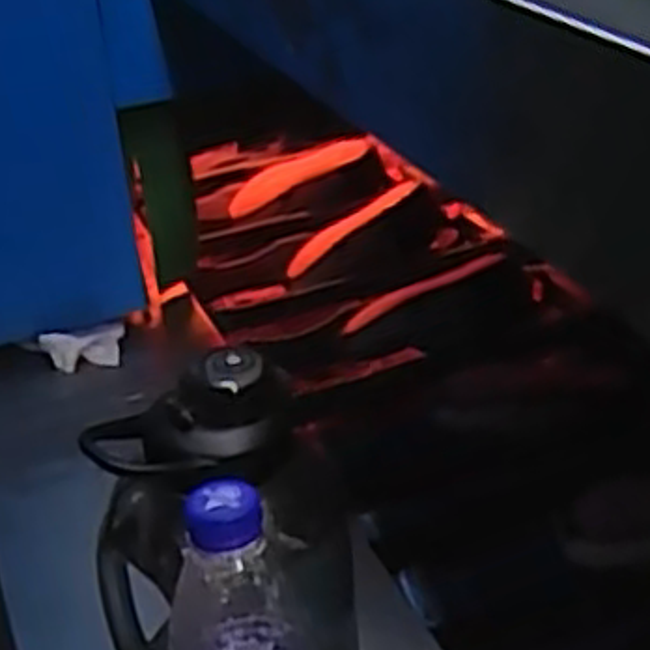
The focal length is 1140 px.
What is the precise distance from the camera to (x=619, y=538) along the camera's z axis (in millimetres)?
792

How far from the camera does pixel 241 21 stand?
2.350 feet

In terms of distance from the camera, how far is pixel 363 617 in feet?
2.400

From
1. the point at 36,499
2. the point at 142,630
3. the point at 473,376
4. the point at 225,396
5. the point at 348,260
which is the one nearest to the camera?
the point at 225,396

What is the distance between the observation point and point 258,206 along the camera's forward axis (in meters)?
1.515

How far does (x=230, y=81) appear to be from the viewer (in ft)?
3.228

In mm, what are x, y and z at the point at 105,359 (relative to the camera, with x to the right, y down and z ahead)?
(-203, 32, 1074)

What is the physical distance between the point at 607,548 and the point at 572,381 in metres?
0.197

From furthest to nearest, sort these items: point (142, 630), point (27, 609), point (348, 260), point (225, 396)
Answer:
point (348, 260), point (27, 609), point (142, 630), point (225, 396)

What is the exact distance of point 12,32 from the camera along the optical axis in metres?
1.023

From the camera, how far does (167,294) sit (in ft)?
3.874

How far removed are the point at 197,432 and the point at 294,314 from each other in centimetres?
70.2

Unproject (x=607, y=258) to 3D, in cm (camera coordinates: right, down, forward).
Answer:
(13.5, -3.2, 53.9)

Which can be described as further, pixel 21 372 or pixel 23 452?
pixel 21 372

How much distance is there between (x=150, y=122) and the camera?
1.058 metres

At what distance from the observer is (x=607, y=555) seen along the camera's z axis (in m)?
0.788

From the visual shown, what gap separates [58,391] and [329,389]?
0.255 m

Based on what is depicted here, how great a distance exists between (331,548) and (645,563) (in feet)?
0.884

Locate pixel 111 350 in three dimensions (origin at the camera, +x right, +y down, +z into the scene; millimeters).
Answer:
(-198, 24, 1078)

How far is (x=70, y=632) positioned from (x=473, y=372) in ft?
1.370

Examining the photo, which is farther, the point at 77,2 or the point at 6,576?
the point at 77,2

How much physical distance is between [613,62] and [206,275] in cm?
93.6

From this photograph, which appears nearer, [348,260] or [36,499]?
[36,499]
